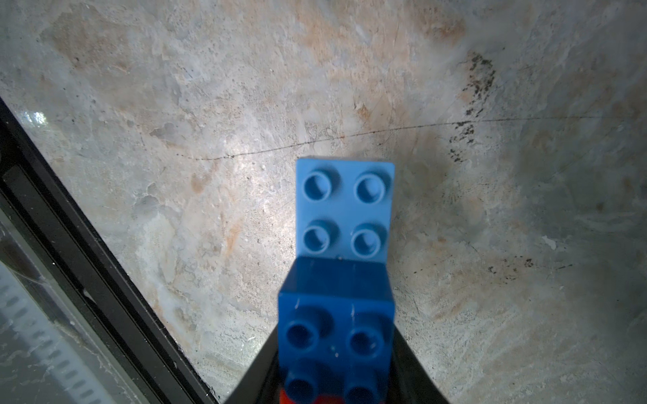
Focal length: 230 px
> How wide is the light blue brick where the fingers would close on it, in mm? Reply in plain English.
30 millimetres wide.
> If I'm looking through this camera, how far away is the light blue brick, in mm? Reply in plain English.
Its depth is about 72 millimetres.
> From this vantage point, how far off is the black frame rail, in mm? Reply in plain English.
183 millimetres from the camera.
